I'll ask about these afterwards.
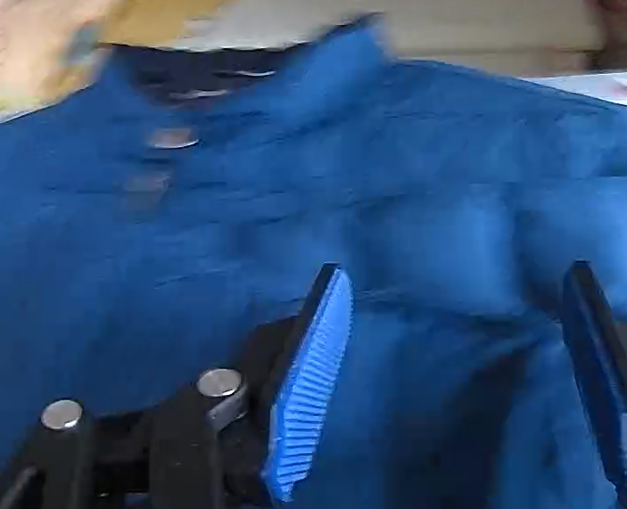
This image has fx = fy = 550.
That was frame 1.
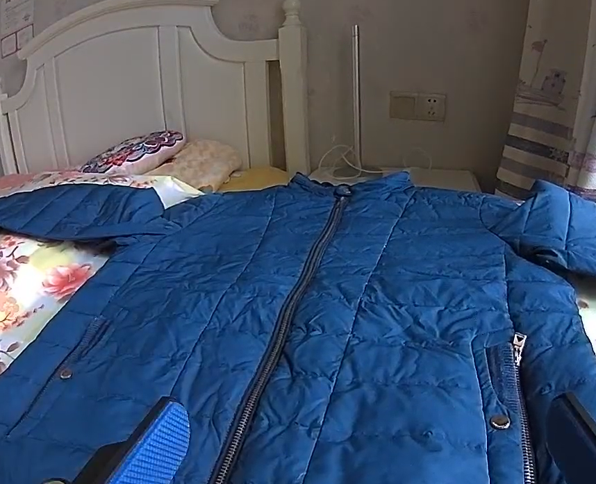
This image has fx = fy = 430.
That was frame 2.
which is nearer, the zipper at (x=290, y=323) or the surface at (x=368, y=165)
zipper at (x=290, y=323)
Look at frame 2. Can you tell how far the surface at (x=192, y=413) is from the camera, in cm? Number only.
26.9
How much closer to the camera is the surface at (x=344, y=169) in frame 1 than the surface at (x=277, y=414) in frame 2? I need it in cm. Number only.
3.6
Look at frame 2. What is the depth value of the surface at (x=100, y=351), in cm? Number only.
34.3
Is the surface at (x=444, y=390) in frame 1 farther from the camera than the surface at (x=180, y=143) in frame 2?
no
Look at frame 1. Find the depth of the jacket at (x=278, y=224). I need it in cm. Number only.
20.0
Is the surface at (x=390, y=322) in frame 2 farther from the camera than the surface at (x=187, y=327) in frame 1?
yes
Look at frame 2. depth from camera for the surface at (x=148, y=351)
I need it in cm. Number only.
33.4
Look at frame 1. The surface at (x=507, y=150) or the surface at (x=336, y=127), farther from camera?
surface at (x=336, y=127)
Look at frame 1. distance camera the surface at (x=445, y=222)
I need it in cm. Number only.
17.7
